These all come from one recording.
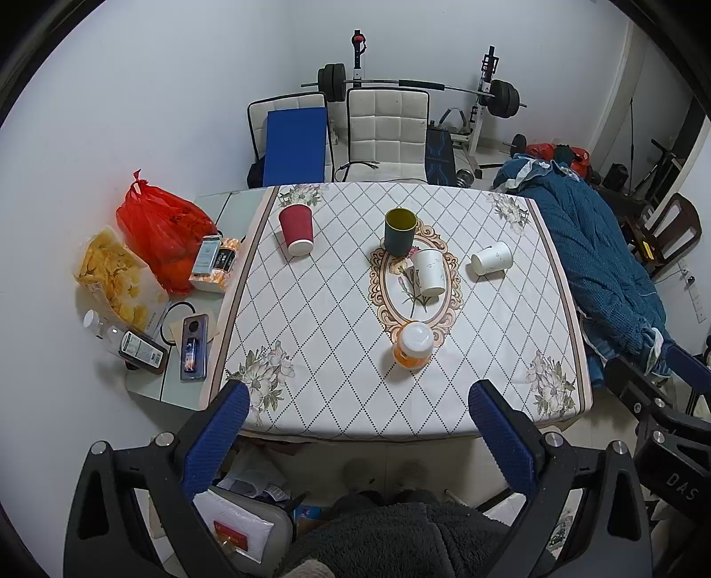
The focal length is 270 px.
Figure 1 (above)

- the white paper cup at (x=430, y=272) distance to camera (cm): 56.9
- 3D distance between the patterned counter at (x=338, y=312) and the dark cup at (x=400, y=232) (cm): 22.0
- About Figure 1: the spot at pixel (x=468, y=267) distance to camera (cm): 64.3
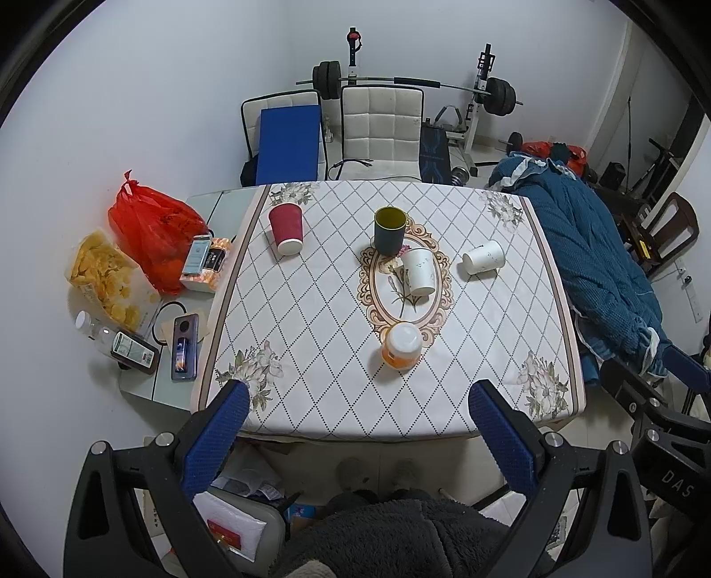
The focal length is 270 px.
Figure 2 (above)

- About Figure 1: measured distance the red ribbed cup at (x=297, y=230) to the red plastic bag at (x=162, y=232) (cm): 35.6
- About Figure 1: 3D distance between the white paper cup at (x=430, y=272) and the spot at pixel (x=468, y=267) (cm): 14.4
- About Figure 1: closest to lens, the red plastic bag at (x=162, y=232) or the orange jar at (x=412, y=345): orange jar
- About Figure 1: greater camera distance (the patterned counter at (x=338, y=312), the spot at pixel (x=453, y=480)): spot at pixel (x=453, y=480)
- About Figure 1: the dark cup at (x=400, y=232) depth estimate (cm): 56.7
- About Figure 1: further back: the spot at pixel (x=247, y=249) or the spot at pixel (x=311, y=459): spot at pixel (x=311, y=459)
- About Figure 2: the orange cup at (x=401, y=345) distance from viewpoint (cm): 45.9
